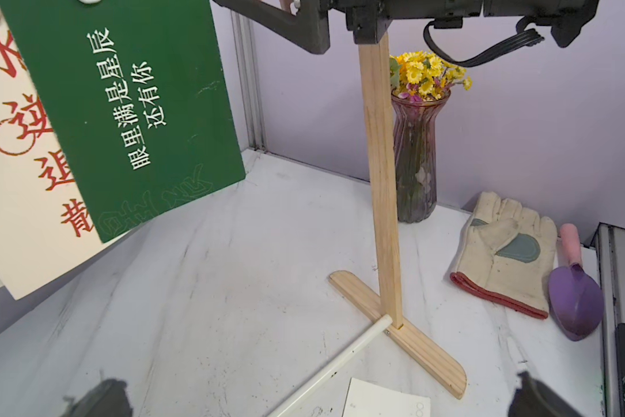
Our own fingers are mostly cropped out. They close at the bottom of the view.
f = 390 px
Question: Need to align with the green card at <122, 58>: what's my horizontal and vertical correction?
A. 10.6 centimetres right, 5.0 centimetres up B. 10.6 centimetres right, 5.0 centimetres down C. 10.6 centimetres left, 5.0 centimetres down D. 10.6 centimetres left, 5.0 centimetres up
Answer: D.

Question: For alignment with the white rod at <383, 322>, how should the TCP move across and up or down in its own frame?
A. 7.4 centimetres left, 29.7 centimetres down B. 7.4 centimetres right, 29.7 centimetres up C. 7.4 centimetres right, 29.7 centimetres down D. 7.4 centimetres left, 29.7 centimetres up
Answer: C.

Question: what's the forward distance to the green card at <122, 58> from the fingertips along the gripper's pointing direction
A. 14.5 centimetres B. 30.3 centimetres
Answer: A.

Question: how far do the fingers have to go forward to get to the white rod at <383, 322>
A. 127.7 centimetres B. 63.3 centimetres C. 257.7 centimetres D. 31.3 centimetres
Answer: D.

